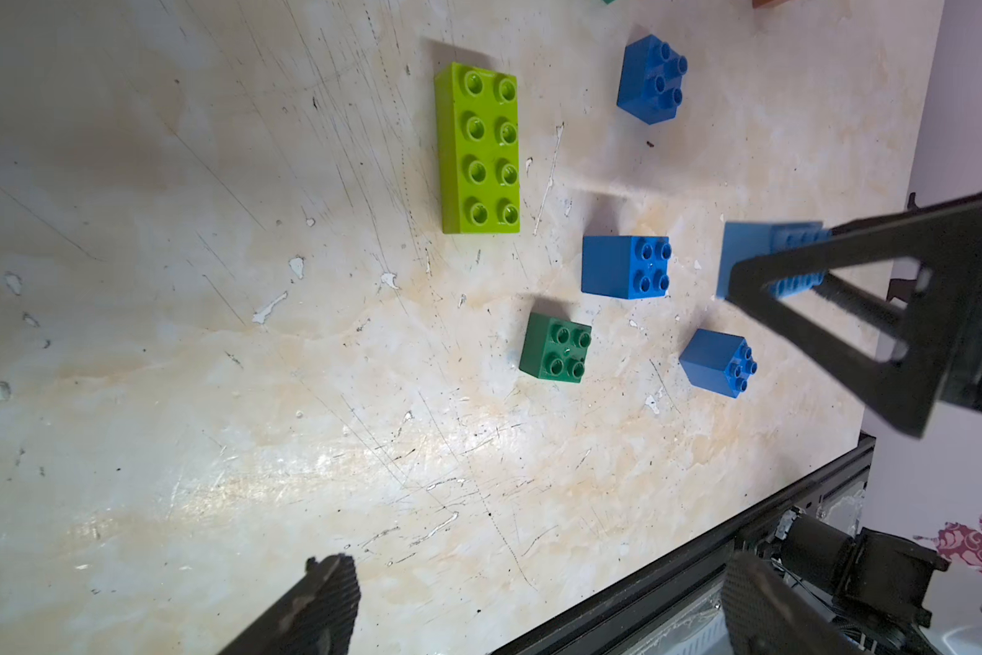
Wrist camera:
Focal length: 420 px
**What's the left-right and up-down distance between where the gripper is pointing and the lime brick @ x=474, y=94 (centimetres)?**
2.5 left, 9.7 up

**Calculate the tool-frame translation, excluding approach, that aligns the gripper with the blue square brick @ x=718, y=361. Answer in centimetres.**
13.3 right, 5.8 down

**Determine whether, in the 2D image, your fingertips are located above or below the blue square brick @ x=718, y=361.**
below

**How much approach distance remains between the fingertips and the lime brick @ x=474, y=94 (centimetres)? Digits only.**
13.2

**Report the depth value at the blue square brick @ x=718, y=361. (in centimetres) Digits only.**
30.2

